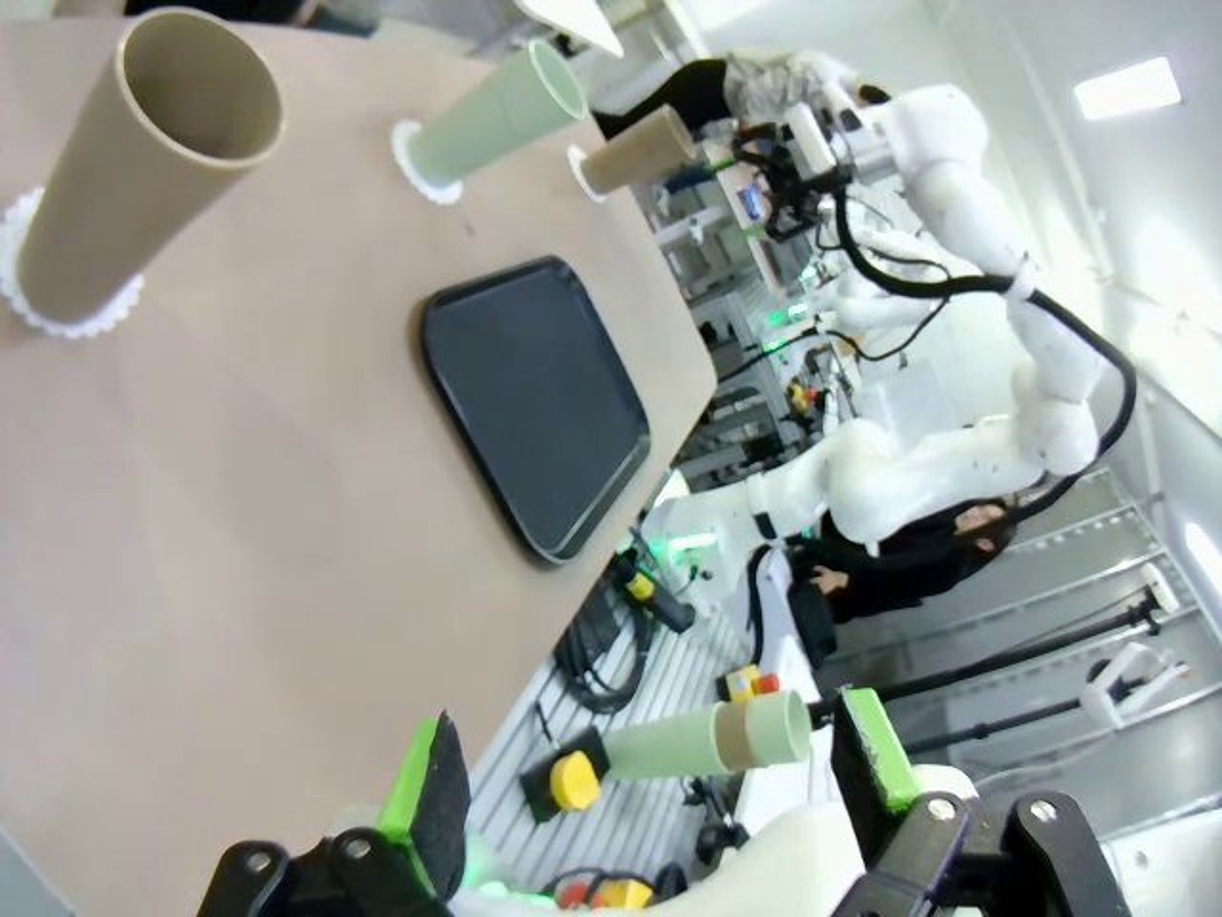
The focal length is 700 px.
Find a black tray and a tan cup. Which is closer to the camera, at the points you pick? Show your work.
Black tray: pixel (531, 381), depth ≈ 67.2 cm
Tan cup: pixel (184, 109), depth ≈ 25.5 cm
Comparison: 25.5 < 67.2
Closer to the camera: tan cup
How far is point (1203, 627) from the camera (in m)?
2.634
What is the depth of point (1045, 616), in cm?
347.5
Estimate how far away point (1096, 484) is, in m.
4.065
